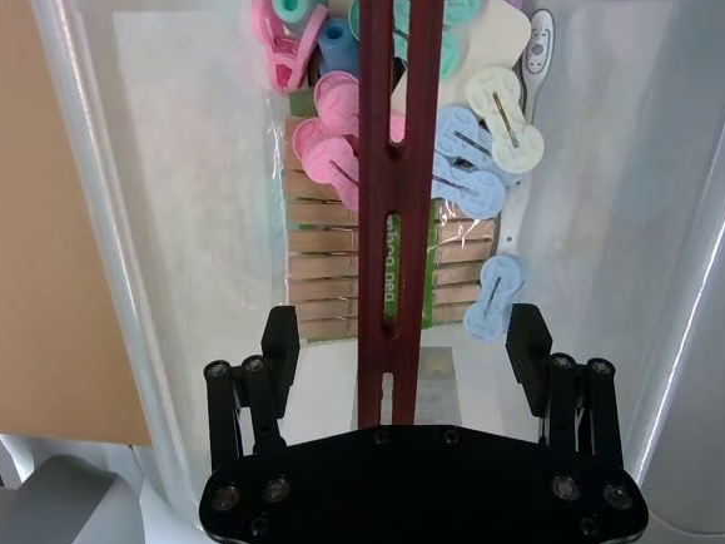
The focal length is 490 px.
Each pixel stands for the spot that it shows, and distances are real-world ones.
The straight-line distance between the point at 547,36 and the point at 410,436 is twenty-two centimetres.
The photo places the point at 291,154 at a depth of twenty-seven centimetres.
The estimated distance from the point at 269,14 to the point at 24,1 is eighteen centimetres.
In camera coordinates, the point at 410,436 has a depth of twelve centimetres.
The photo places the point at 547,36 at a depth of twenty-five centimetres.
The camera is separated from the point at 105,349 by forty-four centimetres.
From where the picture was taken, the point at 93,319 is about forty-two centimetres away.
